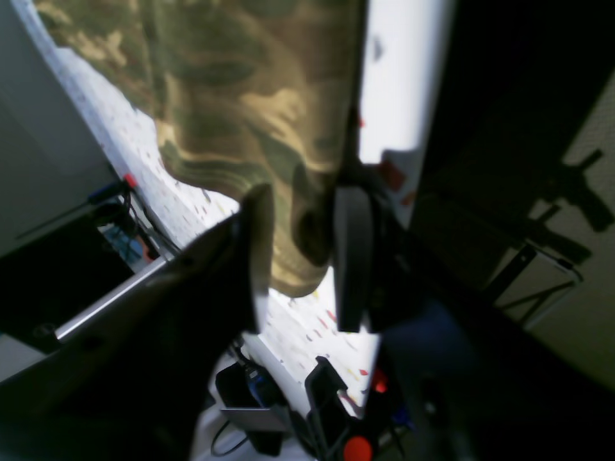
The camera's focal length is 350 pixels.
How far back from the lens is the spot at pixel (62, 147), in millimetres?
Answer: Looks like 732 millimetres.
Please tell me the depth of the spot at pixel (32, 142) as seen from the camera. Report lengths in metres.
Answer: I'd estimate 0.693 metres.
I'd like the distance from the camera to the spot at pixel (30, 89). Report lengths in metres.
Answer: 0.657 metres.
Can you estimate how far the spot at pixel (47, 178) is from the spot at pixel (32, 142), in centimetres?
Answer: Just about 7.7 centimetres.
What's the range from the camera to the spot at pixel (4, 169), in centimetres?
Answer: That's 67.9 centimetres.
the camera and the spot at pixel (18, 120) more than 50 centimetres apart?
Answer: yes
